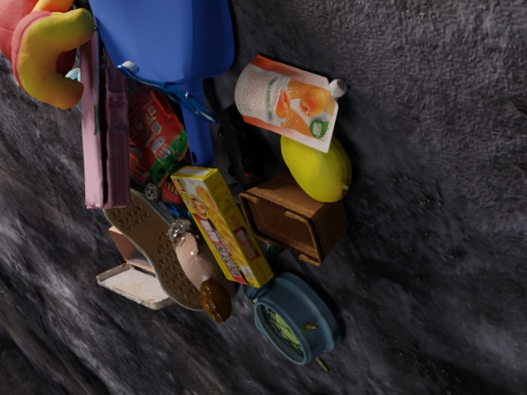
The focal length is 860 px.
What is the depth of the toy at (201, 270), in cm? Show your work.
Endpoints: (175, 219), (229, 317)
True size ≈ 14.6 cm
Size in pixels = √((229 - 175)² + (317 - 219)²) = 112 px
Depth = focal length · true size / size in pixels = 860 · 14.6 / 112 = 112.1 cm
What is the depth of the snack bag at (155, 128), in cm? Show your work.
Endpoints: (155, 90), (159, 186)
True size ≈ 11.8 cm
Size in pixels = √((159 - 155)² + (186 - 90)²) = 96 px
Depth = focal length · true size / size in pixels = 860 · 11.8 / 96 = 105.7 cm
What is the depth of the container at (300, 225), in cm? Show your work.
Endpoints: (240, 193), (336, 244)
True size ≈ 11.8 cm
Size in pixels = √((336 - 240)² + (244 - 193)²) = 109 px
Depth = focal length · true size / size in pixels = 860 · 11.8 / 109 = 93.1 cm
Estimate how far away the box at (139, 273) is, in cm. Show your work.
Endpoints: (108, 229), (170, 305)
True size ≈ 15.7 cm
Size in pixels = √((170 - 108)² + (305 - 229)²) = 98 px
Depth = focal length · true size / size in pixels = 860 · 15.7 / 98 = 137.8 cm
